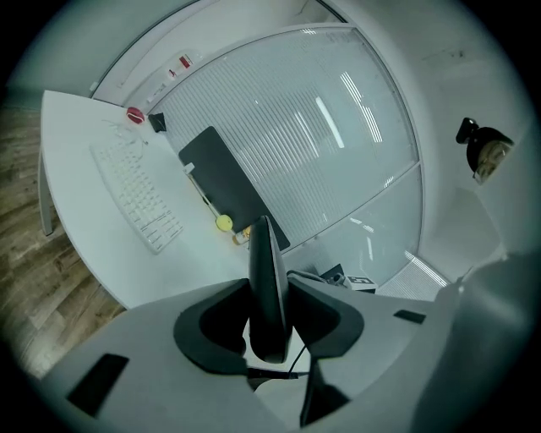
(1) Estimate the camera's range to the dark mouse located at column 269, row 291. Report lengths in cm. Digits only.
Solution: 8.6
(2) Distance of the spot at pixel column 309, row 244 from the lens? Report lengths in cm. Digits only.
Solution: 78.2
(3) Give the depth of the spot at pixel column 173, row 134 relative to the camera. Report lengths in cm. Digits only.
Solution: 47.7
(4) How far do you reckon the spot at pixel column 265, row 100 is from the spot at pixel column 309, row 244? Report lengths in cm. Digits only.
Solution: 84.0
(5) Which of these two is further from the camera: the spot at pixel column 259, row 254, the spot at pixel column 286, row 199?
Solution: spot at pixel column 286, row 199
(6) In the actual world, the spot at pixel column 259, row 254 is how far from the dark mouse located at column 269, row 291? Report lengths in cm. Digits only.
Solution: 3.1
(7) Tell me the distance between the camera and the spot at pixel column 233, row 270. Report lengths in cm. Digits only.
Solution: 50.1
